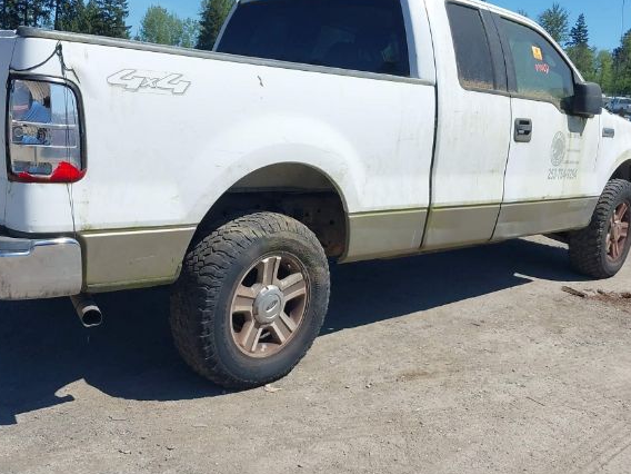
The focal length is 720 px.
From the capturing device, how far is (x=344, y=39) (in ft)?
15.7

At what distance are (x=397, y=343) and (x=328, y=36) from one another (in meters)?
2.09

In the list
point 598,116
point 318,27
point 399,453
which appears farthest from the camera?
point 598,116

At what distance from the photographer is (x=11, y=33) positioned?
280cm

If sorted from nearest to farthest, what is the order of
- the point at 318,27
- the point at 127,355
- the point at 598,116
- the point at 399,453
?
the point at 399,453 < the point at 127,355 < the point at 318,27 < the point at 598,116

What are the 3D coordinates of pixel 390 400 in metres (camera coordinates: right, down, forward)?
(0.39, 0.85, 3.81)

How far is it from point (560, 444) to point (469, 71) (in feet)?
7.72

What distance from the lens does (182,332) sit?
3452 mm

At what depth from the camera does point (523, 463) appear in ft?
10.8

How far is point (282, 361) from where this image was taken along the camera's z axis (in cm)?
380

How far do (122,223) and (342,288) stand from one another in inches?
116

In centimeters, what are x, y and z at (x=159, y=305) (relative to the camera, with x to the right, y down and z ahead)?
(-109, 48, 501)

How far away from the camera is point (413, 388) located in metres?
3.97

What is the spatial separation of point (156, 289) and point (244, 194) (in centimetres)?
170

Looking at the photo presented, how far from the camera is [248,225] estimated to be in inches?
139

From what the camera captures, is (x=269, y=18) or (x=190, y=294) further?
(x=269, y=18)

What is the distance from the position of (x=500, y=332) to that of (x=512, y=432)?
4.99 feet

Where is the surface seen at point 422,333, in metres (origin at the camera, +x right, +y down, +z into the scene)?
(0.71, 0.64, 4.87)

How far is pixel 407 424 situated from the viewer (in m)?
3.56

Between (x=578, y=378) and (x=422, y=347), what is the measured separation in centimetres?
91

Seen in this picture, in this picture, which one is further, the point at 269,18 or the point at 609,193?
the point at 609,193

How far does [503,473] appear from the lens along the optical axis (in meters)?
3.21

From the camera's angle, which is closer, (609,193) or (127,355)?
(127,355)
